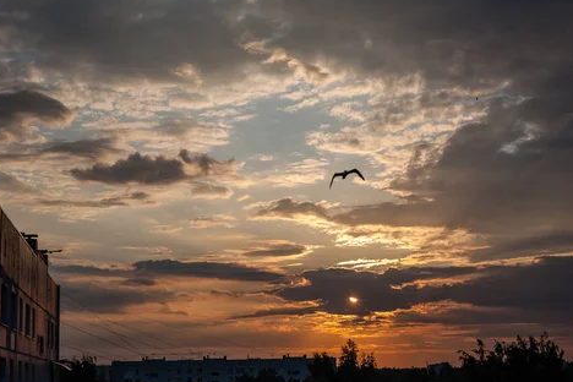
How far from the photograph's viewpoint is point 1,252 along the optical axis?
30006 millimetres

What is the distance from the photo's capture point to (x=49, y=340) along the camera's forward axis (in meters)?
50.1

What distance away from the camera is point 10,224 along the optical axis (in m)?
32.7

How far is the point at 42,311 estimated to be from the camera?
45.4 meters

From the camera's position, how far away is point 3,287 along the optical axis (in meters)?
31.0

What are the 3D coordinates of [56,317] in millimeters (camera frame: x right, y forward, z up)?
(-15786, 55150, -8716)

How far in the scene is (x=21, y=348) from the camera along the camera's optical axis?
3541 centimetres

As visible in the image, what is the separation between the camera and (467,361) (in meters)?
55.9

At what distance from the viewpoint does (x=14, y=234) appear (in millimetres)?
33838

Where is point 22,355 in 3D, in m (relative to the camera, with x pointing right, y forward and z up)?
(-11.82, 35.94, -7.38)

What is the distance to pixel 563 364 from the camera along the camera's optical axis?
5031 centimetres
